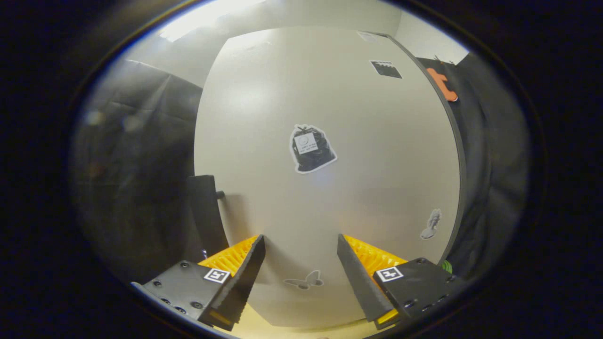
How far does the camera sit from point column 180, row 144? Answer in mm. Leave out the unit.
530
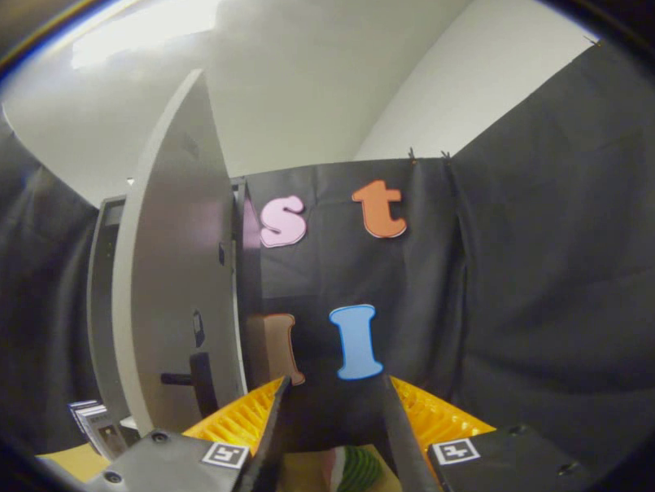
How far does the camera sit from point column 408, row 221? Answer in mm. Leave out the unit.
990
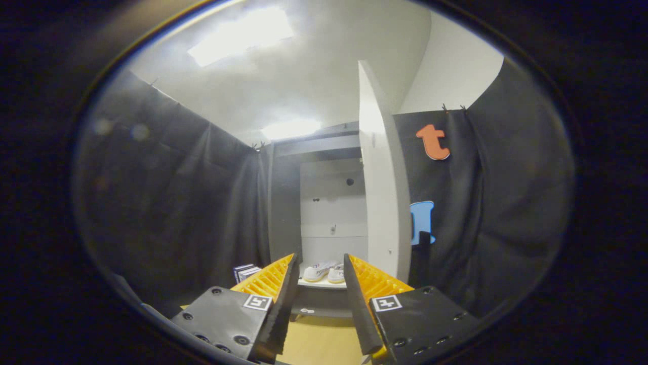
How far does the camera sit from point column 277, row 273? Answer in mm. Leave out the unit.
108
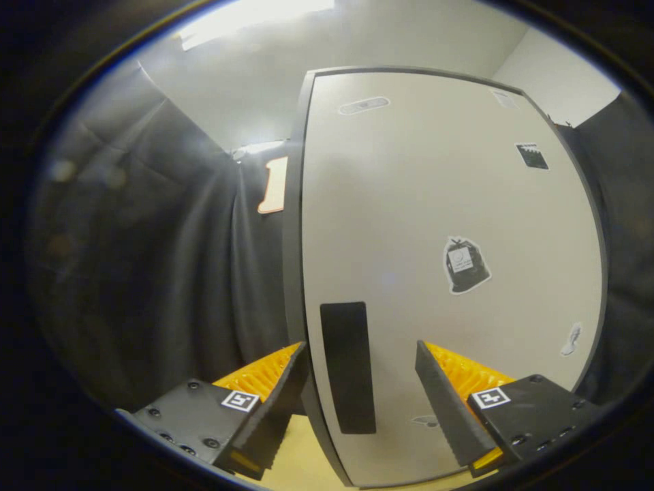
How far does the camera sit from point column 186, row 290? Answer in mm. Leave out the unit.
616
